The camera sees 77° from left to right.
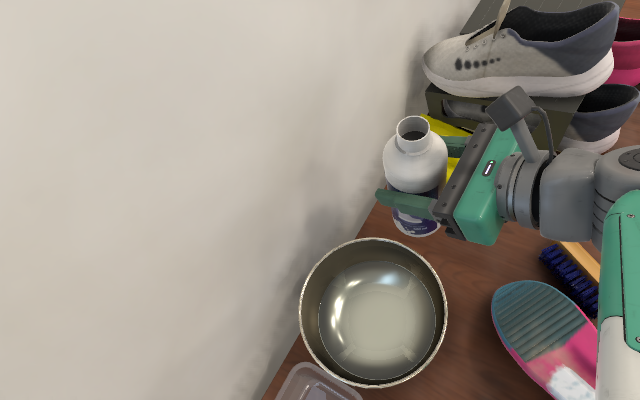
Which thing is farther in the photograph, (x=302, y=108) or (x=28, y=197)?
(x=302, y=108)

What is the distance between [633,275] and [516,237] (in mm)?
429

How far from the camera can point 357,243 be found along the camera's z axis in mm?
571

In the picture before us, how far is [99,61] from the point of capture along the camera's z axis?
0.251 meters

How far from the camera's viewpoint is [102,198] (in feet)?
0.946

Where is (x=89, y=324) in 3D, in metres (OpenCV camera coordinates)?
(-0.184, 0.099, 0.320)

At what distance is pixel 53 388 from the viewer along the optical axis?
0.314 meters

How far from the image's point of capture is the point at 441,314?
52.9cm

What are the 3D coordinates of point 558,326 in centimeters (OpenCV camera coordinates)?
(28.0, 14.8, 47.1)

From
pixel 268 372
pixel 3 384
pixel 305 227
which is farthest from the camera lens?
pixel 268 372

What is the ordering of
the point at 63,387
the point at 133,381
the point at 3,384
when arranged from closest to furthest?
the point at 3,384 → the point at 63,387 → the point at 133,381

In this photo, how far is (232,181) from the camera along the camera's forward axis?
40.5cm

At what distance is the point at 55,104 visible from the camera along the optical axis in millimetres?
239

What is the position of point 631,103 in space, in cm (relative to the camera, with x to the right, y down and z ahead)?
(42.0, -13.0, 54.1)

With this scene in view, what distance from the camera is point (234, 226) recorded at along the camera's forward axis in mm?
436

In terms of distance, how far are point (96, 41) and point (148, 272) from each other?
0.638 feet

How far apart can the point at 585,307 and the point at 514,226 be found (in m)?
0.141

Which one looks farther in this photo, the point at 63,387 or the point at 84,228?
the point at 63,387

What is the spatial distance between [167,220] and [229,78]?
0.442 feet

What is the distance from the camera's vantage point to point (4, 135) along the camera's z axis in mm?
223

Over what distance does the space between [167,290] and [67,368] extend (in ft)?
0.319

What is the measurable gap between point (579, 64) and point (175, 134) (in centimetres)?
51.2

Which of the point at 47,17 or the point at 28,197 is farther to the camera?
the point at 28,197
